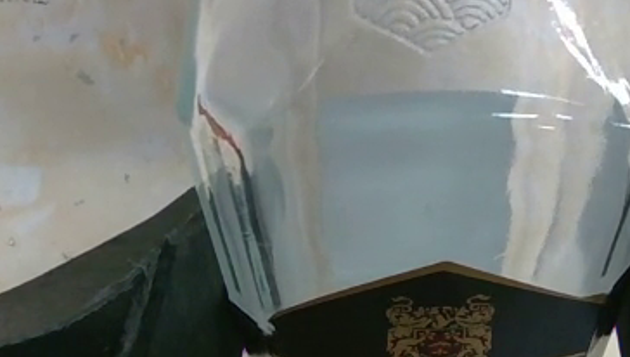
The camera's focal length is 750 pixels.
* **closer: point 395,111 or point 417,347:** point 395,111
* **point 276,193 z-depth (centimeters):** 10
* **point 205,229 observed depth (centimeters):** 11
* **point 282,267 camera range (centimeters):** 11
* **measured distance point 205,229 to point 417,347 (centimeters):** 4
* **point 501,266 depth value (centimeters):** 10
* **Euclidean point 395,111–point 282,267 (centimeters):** 3
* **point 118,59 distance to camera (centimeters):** 25
